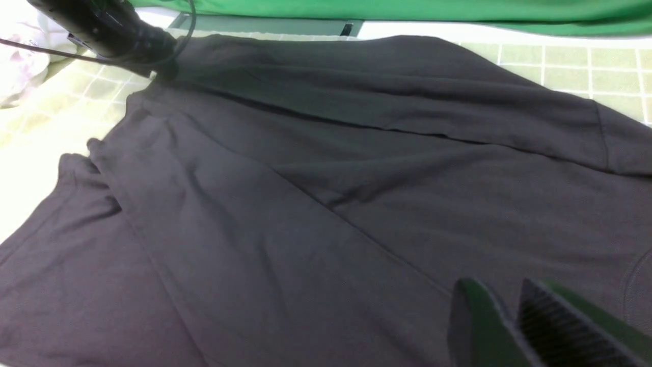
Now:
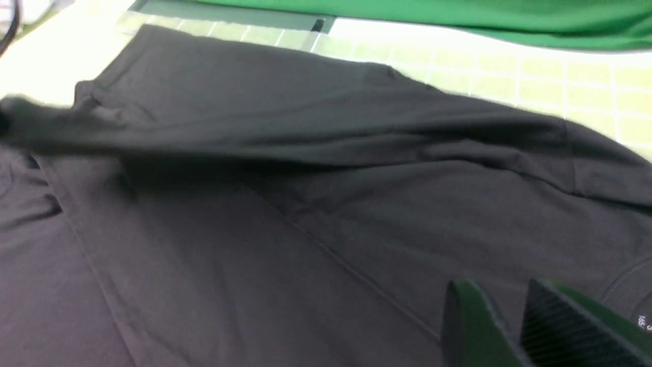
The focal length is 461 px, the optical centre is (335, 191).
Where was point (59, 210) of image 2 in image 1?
[119, 209]
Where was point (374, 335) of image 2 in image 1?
[411, 311]
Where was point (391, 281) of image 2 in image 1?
[426, 262]
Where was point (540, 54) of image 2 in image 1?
[565, 43]
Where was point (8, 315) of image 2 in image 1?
[78, 303]
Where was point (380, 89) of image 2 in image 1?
[409, 85]
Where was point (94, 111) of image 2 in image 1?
[145, 120]
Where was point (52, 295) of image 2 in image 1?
[117, 284]
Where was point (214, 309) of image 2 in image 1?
[262, 291]
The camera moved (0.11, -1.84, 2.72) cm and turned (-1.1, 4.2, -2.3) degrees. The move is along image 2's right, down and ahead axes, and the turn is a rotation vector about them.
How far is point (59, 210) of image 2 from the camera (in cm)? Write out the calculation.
In image 1: (119, 209)
Lens distortion: small
Corrected for the turn = (119, 209) rotated by (1.1, -4.2, 2.3) degrees = (76, 191)
Shift in y = 191 − 210 = -19 px
Pixels from centre = 191 − 191 = 0 px
Depth = (focal length × move down − pixels from centre × move ahead) ÷ shift = (461 × (-1.84) − 0 × 2.72) ÷ (-19) = (-848.24 − 0) ÷ (-19) = -848.24 ÷ (-19) = 44.6 cm
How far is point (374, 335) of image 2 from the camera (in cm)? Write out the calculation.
In image 1: (411, 311)
Lens distortion: small
Corrected for the turn = (411, 311) rotated by (1.1, -4.2, 2.3) degrees = (372, 303)
Shift in y = 303 − 335 = -32 px
Pixels from centre = 303 − 191 = 112 px
Depth = (focal length × move down − pixels from centre × move ahead) ÷ shift = (461 × (-1.84) − 112 × 2.72) ÷ (-32) = (-848.24 − 304.64) ÷ (-32) = -1152.88 ÷ (-32) = 36.0 cm
